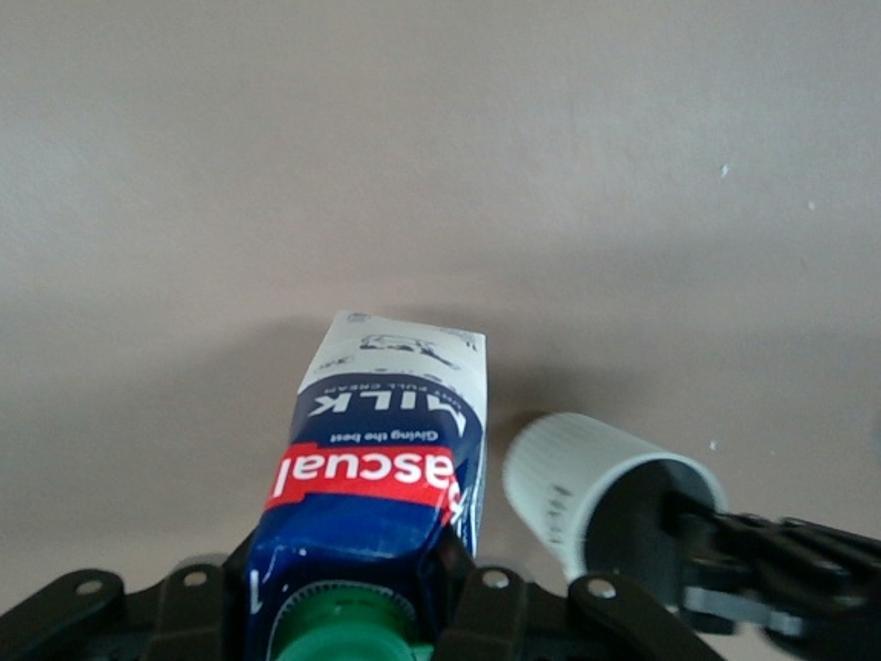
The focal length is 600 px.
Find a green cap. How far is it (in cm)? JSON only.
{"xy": [340, 640], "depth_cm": 11.5}
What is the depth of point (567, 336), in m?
0.38
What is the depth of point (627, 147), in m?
0.36
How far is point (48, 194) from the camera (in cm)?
33.5
